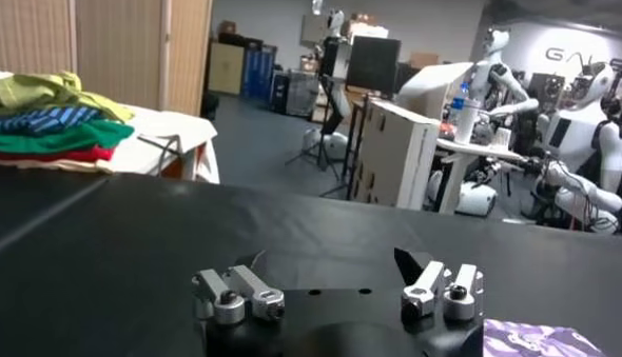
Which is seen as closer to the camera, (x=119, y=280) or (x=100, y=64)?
(x=119, y=280)

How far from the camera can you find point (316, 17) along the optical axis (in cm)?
644.6

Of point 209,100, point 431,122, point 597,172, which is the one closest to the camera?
point 431,122

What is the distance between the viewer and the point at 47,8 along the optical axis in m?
1.770

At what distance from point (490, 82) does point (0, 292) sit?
10.033ft

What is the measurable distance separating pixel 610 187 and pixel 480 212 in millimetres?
1204

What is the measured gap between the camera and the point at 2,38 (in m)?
1.710

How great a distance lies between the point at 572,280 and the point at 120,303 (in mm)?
593

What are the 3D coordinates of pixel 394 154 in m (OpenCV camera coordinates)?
(0.359, -0.103, 1.474)

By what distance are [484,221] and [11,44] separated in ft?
7.378

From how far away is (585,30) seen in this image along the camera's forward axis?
5595mm

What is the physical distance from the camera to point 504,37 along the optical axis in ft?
8.806

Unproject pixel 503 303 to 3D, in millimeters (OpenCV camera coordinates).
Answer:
(238, 155, 421)

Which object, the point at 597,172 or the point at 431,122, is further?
the point at 597,172

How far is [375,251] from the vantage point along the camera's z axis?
0.495m

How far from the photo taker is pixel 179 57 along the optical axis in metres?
2.119

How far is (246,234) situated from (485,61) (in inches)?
110.01

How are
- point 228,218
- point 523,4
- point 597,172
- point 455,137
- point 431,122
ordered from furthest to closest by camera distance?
1. point 523,4
2. point 597,172
3. point 455,137
4. point 431,122
5. point 228,218

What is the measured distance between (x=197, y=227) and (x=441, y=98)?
224.7cm

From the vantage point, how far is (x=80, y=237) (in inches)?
16.46

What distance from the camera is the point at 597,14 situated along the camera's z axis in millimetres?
5435

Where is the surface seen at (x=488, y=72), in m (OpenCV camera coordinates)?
(1.377, -0.824, 2.631)
